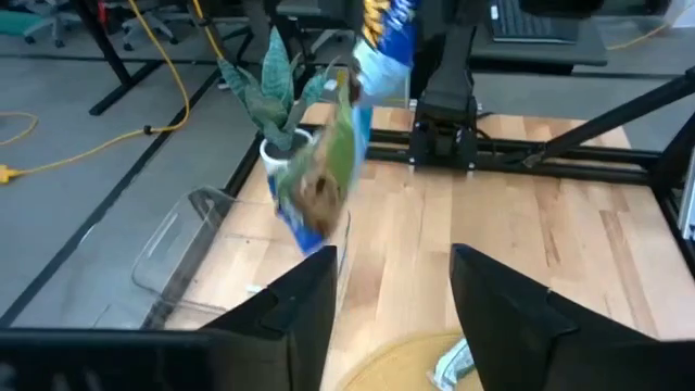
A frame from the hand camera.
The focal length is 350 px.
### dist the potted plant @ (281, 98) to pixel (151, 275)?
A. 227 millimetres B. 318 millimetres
B. 318 millimetres

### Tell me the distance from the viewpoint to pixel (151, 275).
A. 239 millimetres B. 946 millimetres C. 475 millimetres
C. 475 millimetres

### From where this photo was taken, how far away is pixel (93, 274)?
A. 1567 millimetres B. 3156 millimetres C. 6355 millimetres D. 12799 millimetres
A. 1567 millimetres

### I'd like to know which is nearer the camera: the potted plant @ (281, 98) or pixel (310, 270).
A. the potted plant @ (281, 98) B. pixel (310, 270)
B. pixel (310, 270)

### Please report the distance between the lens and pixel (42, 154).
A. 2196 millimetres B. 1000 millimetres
A. 2196 millimetres

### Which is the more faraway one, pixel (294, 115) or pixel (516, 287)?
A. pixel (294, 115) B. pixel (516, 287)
A. pixel (294, 115)

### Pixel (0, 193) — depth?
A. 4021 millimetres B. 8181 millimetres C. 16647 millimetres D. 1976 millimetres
D. 1976 millimetres

